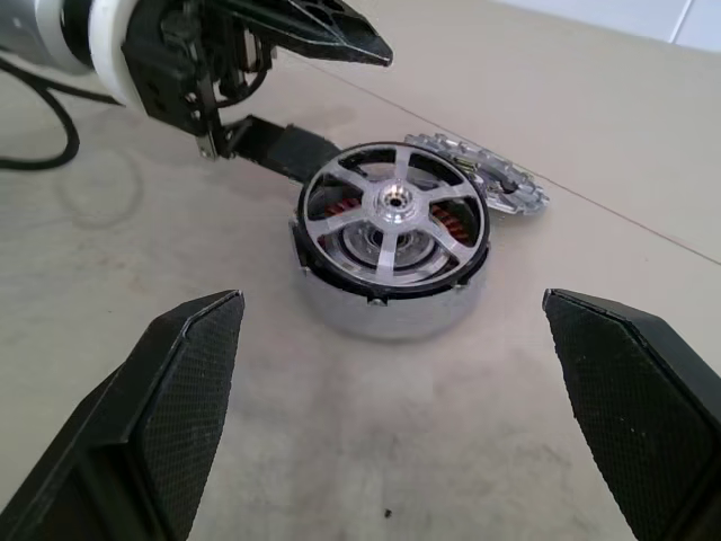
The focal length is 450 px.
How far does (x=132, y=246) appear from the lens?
23.4 cm

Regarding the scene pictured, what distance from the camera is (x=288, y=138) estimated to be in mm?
217

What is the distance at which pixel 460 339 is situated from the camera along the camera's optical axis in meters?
0.189

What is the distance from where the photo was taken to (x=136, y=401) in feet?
0.197

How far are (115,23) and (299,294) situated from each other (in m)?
0.127

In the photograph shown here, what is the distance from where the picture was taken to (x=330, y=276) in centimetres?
18.4

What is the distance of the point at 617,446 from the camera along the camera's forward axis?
73 millimetres

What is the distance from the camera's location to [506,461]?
0.502 feet

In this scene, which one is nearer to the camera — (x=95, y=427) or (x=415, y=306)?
(x=95, y=427)

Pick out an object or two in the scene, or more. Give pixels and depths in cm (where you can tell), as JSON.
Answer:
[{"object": "motor housing", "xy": [383, 302], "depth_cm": 17.7}, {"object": "lid", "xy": [484, 176]}, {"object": "spoked rotor", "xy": [392, 218], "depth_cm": 19.1}]

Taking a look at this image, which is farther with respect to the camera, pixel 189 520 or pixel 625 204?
pixel 625 204

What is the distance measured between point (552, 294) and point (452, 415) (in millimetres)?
83

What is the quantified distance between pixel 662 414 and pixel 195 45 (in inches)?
6.78

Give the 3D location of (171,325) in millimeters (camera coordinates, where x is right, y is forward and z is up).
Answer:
(-31, 74, -9)

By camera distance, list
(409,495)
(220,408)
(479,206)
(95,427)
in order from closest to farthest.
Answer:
(95,427)
(220,408)
(409,495)
(479,206)

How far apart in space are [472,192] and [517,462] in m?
0.114

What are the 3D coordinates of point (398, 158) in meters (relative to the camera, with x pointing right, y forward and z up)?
(0.020, 0.210, 0.053)

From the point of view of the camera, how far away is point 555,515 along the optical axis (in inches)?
5.50
